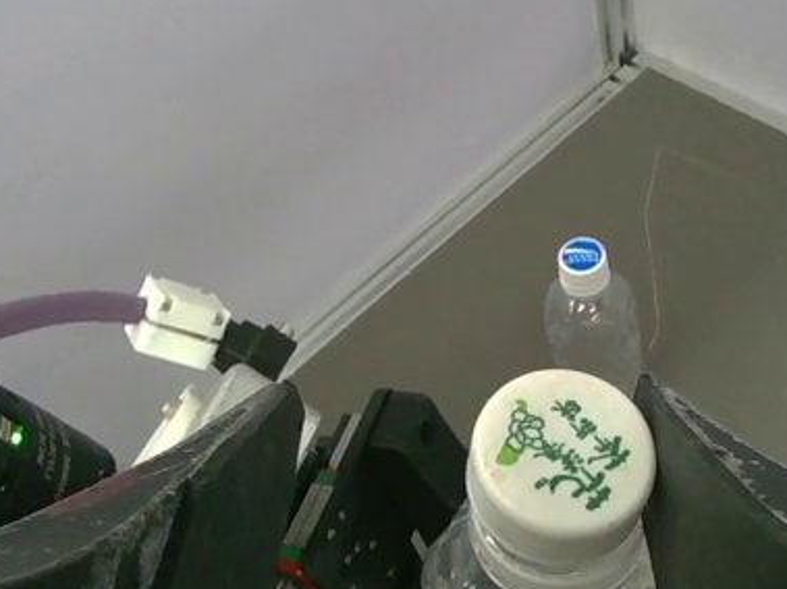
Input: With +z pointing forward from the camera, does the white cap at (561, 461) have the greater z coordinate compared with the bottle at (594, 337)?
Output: No
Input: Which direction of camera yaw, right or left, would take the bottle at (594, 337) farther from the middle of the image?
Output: Left
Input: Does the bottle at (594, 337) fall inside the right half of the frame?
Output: Yes
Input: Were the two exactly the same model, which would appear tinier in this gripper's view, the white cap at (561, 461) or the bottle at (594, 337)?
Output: The bottle
